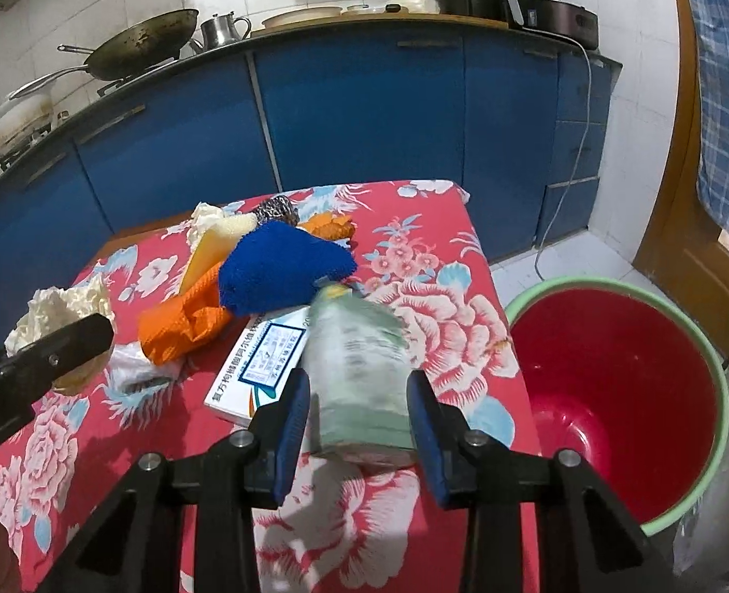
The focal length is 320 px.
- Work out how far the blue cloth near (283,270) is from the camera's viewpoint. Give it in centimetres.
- 19.3 centimetres
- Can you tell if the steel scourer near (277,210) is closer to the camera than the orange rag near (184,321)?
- nope
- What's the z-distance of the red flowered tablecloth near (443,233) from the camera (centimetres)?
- 29.4 centimetres
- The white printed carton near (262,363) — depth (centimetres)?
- 18.4 centimetres
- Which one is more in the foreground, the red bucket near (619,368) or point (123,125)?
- the red bucket near (619,368)
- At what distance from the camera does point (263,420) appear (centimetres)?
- 8.7 centimetres
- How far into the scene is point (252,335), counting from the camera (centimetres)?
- 20.2 centimetres
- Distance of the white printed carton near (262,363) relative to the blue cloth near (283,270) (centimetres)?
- 5.9 centimetres
